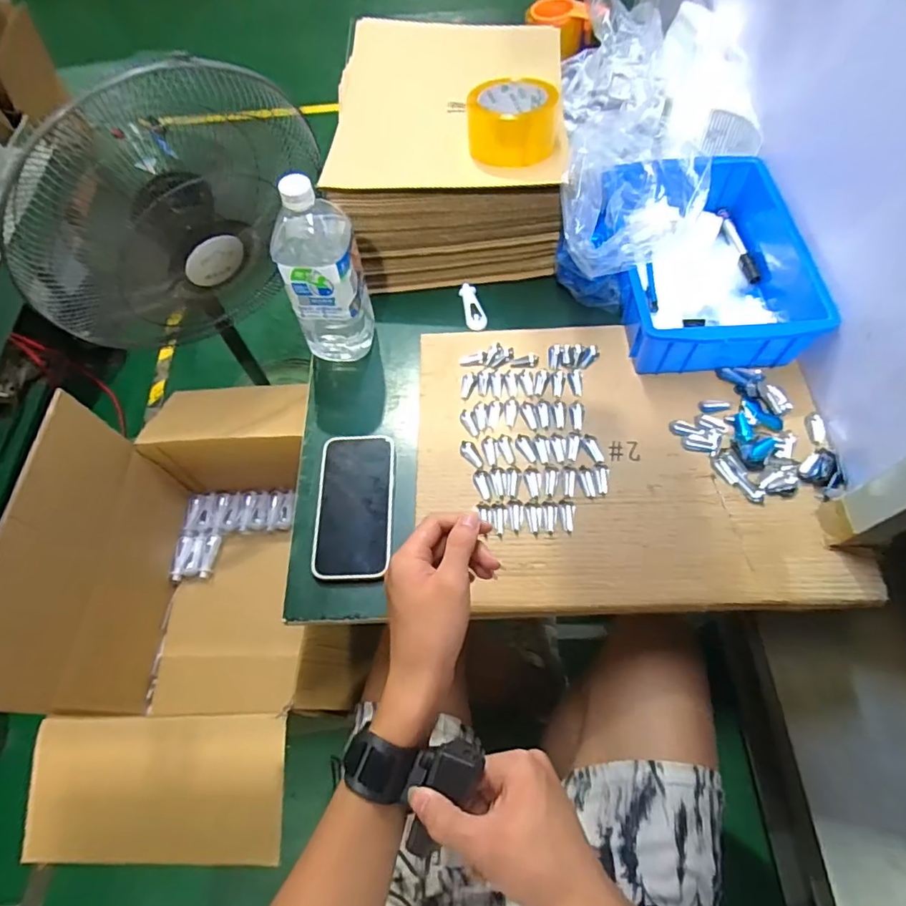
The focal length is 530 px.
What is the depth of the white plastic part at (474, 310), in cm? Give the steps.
Opposite edges: (467, 283), (478, 331)
Actual span ≈ 6.7 cm
Span in the image = √((478 - 467)² + (331 - 283)²) = 49 px
Depth = focal length × actual span / span in the image = 530 × 6.7 / 49 = 72.5 cm
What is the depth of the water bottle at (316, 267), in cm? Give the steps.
Opposite edges: (294, 173), (341, 363)
Actual span ≈ 22.4 cm
Span in the image = √((341 - 294)² + (363 - 173)²) = 196 px
Depth = focal length × actual span / span in the image = 530 × 22.4 / 196 = 60.6 cm
